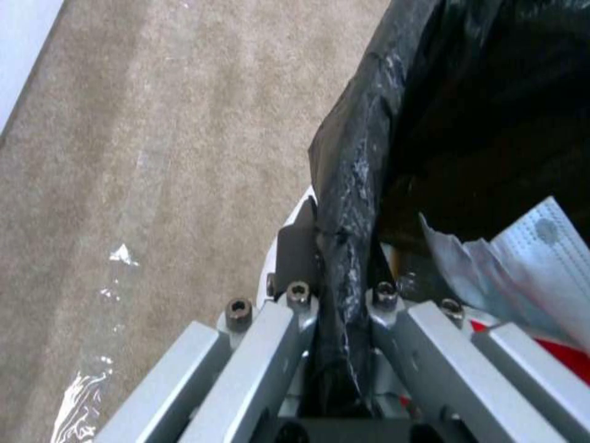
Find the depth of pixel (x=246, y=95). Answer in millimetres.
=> 635 mm.
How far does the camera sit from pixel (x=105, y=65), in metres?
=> 0.570 m.
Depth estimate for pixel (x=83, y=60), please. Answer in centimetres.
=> 56.1 cm.
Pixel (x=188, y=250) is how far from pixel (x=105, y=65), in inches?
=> 12.9 in.
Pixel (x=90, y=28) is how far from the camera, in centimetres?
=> 58.7 cm.
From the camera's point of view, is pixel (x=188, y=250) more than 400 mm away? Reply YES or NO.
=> YES.
